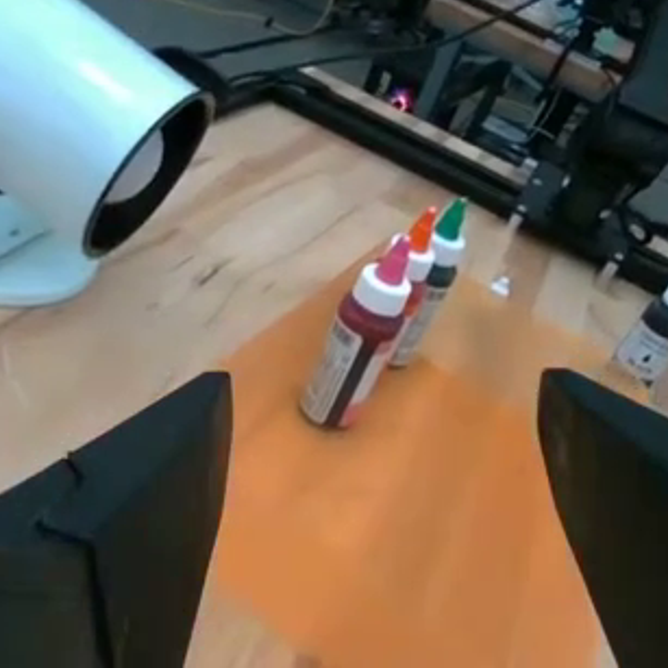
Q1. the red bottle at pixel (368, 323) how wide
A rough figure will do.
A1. 3 centimeters, roughly.

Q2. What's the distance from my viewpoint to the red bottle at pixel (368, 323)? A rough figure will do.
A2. It's 37 centimeters away.

